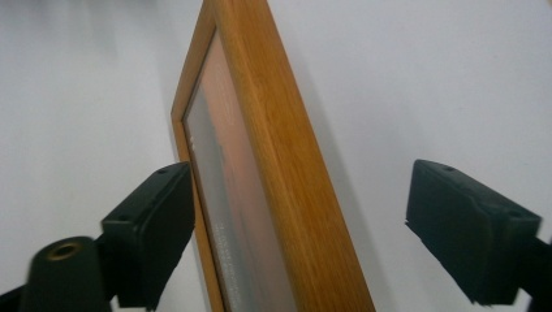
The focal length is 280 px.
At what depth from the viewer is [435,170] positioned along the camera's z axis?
0.084m

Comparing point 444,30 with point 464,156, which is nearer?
point 464,156

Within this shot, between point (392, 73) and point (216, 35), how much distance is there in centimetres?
16.6

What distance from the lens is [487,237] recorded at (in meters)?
0.065

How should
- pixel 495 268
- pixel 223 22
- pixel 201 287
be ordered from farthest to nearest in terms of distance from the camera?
pixel 201 287 → pixel 223 22 → pixel 495 268

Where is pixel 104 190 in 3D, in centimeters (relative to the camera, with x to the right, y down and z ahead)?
(-12.0, 2.4, 19.7)

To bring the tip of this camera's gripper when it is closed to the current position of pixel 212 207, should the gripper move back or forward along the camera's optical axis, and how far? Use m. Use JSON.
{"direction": "forward", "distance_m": 0.050}

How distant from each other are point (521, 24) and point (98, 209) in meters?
0.382

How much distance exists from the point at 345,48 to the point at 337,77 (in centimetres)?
2.9

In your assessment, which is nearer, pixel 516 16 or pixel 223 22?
pixel 223 22

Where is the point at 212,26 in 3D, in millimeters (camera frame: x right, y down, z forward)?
(-27, -55, 120)

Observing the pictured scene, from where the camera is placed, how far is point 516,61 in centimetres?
24.2

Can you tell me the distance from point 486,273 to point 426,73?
0.209m

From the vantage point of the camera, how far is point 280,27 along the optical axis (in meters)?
0.239

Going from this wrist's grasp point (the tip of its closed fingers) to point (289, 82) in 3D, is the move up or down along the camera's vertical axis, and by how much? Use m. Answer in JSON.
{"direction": "up", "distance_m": 0.032}

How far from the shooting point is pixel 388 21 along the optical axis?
0.810 feet

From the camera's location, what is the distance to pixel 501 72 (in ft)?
0.785

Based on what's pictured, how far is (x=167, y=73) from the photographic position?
224 mm

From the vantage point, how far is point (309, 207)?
8.3 centimetres

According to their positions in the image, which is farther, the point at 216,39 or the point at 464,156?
the point at 464,156

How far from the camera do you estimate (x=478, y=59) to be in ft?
0.792

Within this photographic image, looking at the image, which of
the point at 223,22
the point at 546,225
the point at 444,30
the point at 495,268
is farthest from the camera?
the point at 444,30

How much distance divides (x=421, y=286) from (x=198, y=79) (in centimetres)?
19.5

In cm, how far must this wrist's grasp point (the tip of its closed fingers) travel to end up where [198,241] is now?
10.2

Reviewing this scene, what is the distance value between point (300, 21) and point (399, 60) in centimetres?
9.0

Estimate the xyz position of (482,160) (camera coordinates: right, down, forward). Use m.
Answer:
(0.160, 0.004, 0.217)

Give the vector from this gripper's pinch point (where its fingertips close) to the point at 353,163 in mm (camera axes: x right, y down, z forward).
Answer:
(49, -1, 99)
